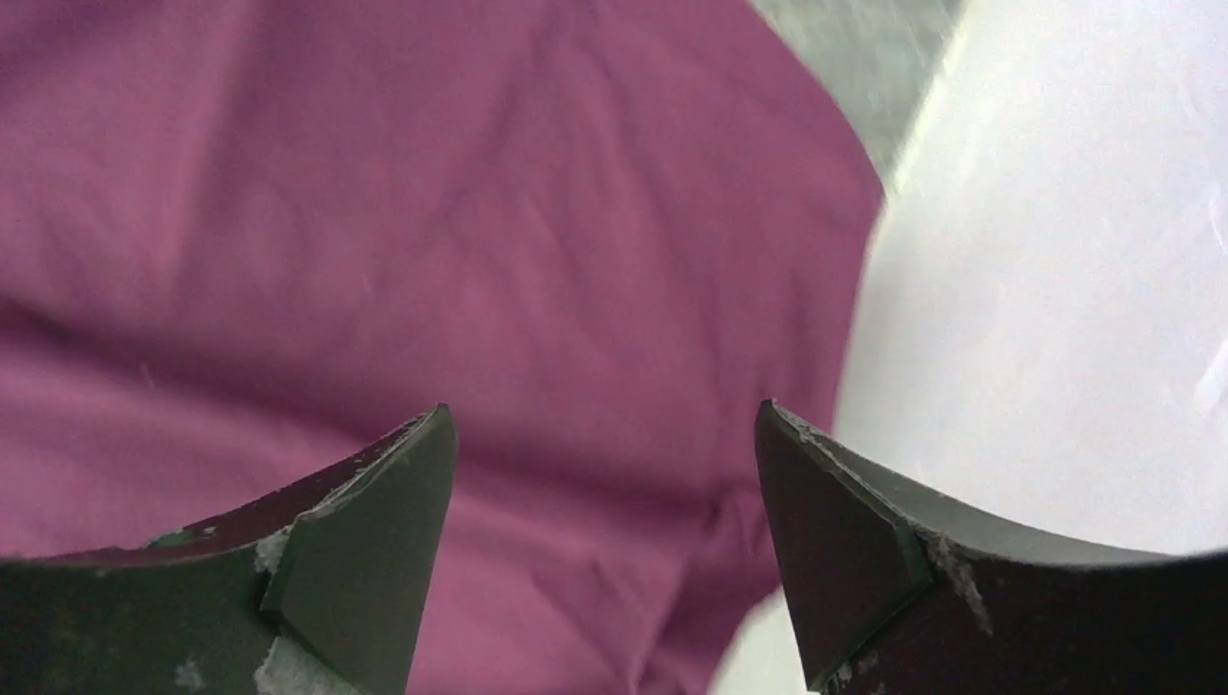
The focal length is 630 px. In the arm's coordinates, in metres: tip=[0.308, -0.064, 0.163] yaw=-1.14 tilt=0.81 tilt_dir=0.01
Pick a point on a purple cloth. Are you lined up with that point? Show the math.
Purple cloth: at (372, 209)
Spot straight below the gripper: (477, 336)
Gap right in the image ~ -0.042 m
Gap up in the image ~ 0.057 m
Image right, in the arm's axes = (cos(yaw), sin(yaw)) = (cos(-1.14), sin(-1.14)) = (0.418, -0.909)
Image up, in the arm's axes = (-sin(yaw), cos(yaw)) = (0.909, 0.418)
Move = gap right * image right + gap up * image up = -0.042 * (0.418, -0.909) + 0.057 * (0.909, 0.418) = (0.034, 0.062) m
Goal = tip + move = (0.308, -0.064) + (0.034, 0.062) = (0.342, -0.002) m
Distance to move = sqrt(0.034**2 + 0.062**2) = 0.071 m
Lined up (within 0.02 m)? 0.071 >= 0.02, so no
